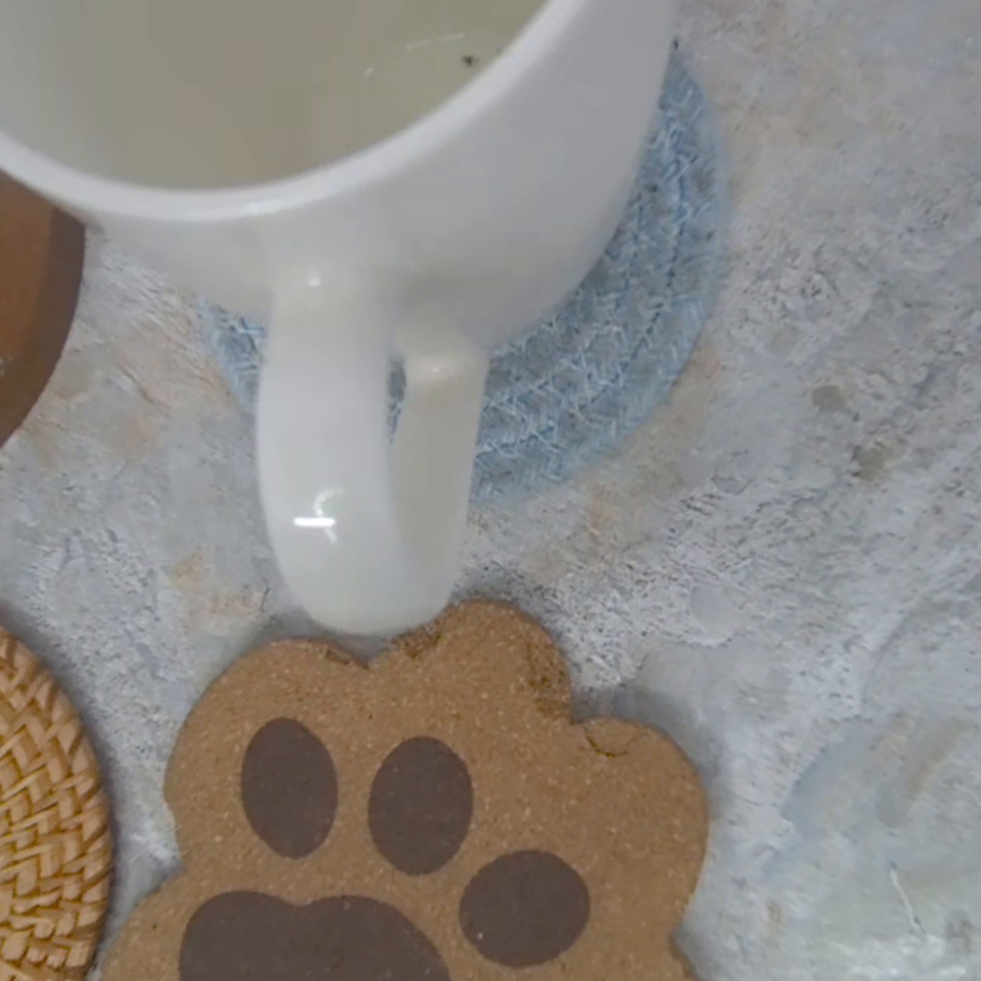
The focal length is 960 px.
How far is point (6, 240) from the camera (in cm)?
19.2
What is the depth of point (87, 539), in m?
0.201
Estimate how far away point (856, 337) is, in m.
0.180
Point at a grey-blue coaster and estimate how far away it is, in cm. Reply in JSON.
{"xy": [594, 373], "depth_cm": 18.0}
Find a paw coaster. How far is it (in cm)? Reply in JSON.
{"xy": [416, 934], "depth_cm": 18.3}
